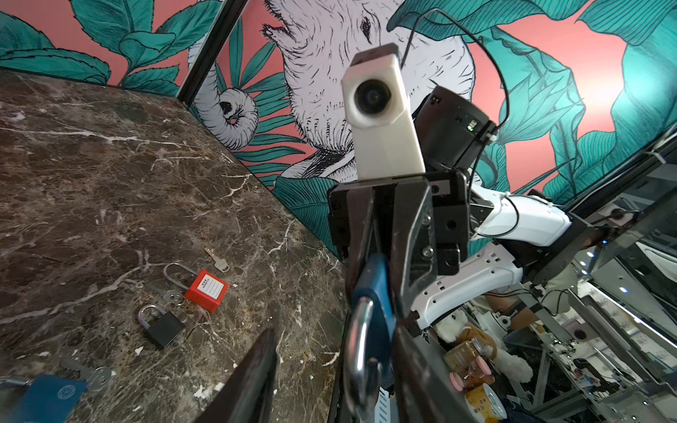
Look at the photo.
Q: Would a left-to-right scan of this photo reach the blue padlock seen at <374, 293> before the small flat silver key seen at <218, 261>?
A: no
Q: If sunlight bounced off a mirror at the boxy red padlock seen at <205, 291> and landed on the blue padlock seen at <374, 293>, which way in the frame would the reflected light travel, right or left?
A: right
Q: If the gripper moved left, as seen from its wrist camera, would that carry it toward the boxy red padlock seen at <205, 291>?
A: yes
